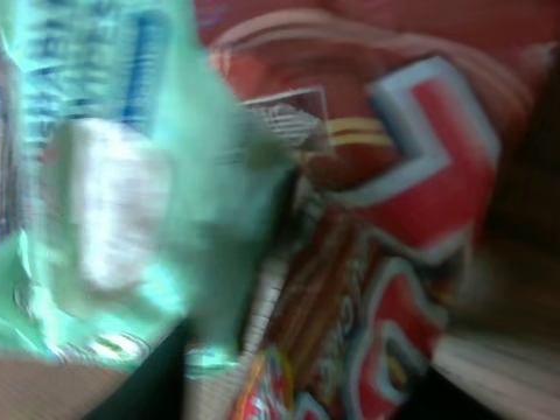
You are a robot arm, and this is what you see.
Q: dist pixel 469,319 to pixel 225,235? I need it in centimeters. No need to be exact. Use a full sentence.
A: A string stretched from pixel 469,319 to pixel 225,235 would measure 6 centimetres.
Q: Work out how far pixel 469,319 is from the camera's viewpoint. I need it in centimeters. No need to be exact. Use a full sentence.
A: The camera sees pixel 469,319 at a depth of 9 centimetres.
Q: Distance between pixel 363,394 and pixel 306,198 please
I need it in centimeters. No need to be exact. Use a full sentence.
A: As the crow flies, pixel 363,394 to pixel 306,198 is 4 centimetres.
Q: distance camera pixel 306,198
I need it in centimeters. No need to be exact. Use a full sentence.
A: The distance from the camera to pixel 306,198 is 7 centimetres.
Q: Along the viewing direction, how far away is pixel 216,260? I need it in centimeters. No need to be exact. Use a full sentence.
A: From the viewpoint of this photo, pixel 216,260 is 7 centimetres away.
Q: How far off is pixel 216,260 from pixel 459,352? I need it in centimeters. No need to be exact. Use a full sentence.
A: Pixel 459,352 and pixel 216,260 are 6 centimetres apart.
Q: I want to know how far pixel 225,235 is from the camera. I need it in centimeters. No need to be exact. Use a full sentence.
A: The z-distance from the camera to pixel 225,235 is 7 centimetres.
Q: Camera-to-pixel 315,260 range? I need it in centimeters. No need to be exact. Use a full sentence.
A: The depth of pixel 315,260 is 7 centimetres.
